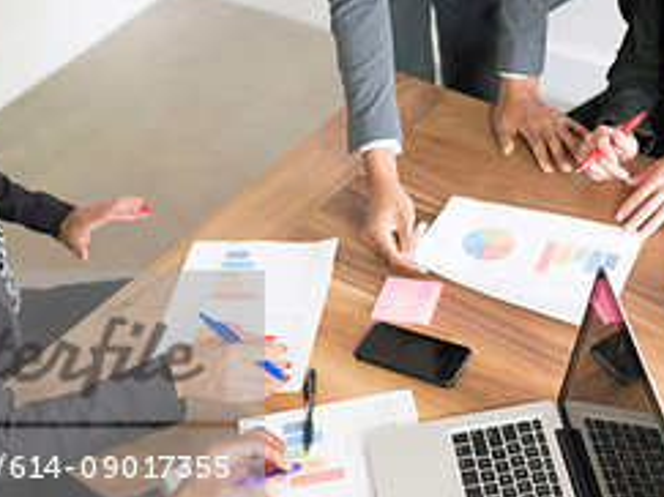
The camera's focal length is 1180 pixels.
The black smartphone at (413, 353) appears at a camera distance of 1.38 m.
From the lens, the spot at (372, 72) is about 1.56 m away.
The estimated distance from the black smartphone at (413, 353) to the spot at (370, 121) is 0.35 m.
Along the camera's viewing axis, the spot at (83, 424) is 1.37 m out.
